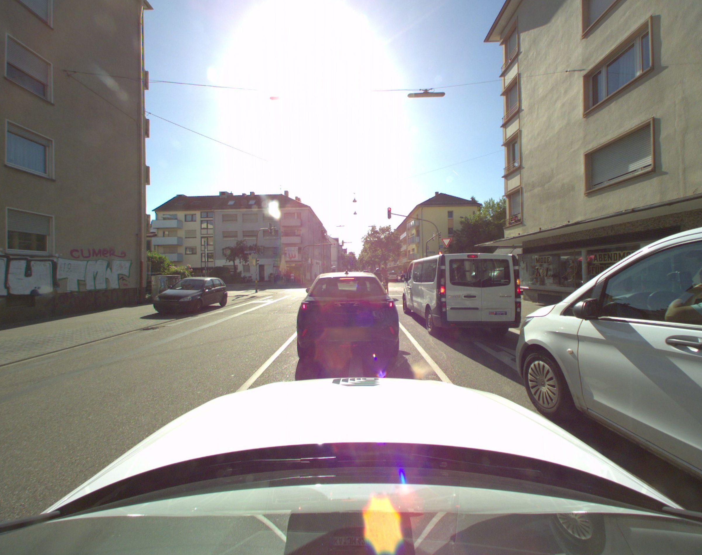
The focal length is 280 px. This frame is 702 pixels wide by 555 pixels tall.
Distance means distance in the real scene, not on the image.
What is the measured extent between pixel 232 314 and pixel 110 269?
262 inches

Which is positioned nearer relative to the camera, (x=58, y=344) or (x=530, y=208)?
(x=58, y=344)

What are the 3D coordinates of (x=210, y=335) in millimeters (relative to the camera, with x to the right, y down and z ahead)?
(-3588, 1447, 7273)

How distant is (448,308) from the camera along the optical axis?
6.27 metres

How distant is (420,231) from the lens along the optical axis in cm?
4702

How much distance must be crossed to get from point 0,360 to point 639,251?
9652 mm

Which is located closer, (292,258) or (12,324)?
(12,324)

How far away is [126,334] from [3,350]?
2140 mm

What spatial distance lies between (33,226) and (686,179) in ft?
63.9

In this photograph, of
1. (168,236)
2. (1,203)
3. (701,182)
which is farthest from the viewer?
(168,236)

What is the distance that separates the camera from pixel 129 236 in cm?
1381

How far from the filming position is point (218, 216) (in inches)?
1862

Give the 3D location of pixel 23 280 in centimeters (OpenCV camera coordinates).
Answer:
(-1081, 7, 941)

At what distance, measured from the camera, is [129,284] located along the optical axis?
1384 cm

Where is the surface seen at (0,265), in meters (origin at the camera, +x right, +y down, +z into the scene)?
(-10.81, -0.36, 8.78)

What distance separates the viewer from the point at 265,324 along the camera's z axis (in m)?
8.58

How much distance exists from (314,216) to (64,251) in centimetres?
4381

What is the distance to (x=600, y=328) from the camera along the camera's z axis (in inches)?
93.3

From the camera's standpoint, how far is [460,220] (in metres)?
46.5

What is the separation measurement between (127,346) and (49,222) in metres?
7.85

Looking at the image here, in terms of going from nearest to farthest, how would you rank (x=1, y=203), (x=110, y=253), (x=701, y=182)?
(x=701, y=182)
(x=1, y=203)
(x=110, y=253)

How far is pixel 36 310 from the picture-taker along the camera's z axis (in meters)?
9.85

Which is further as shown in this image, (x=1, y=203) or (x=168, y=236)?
(x=168, y=236)
